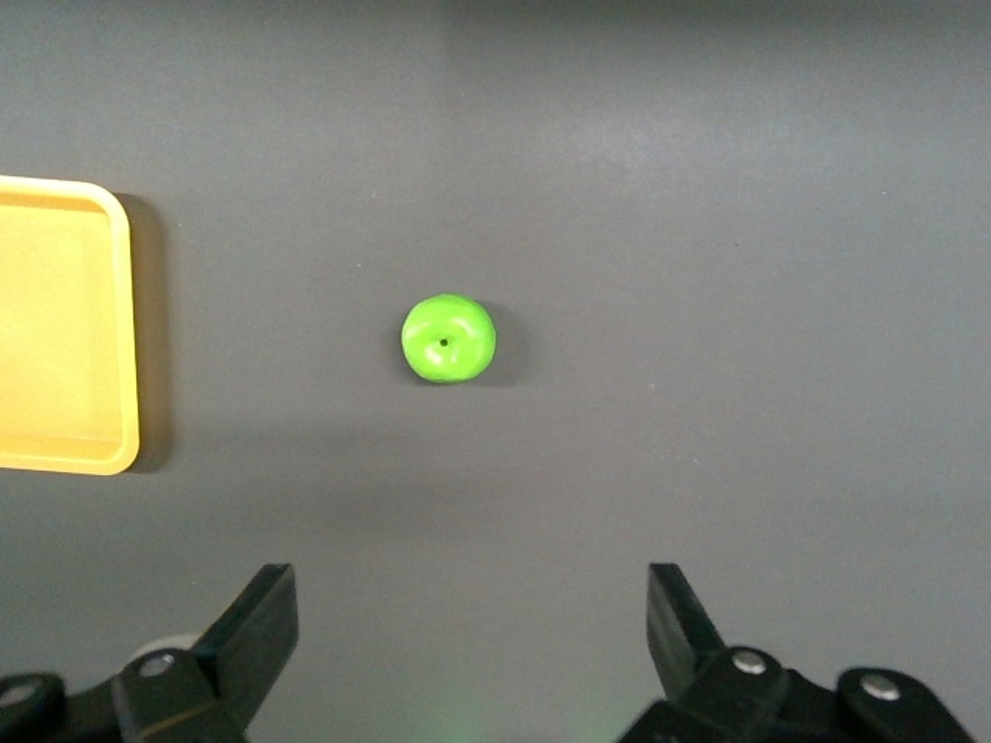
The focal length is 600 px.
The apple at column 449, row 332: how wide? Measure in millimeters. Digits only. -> 77
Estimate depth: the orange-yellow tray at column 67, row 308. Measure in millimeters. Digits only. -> 558
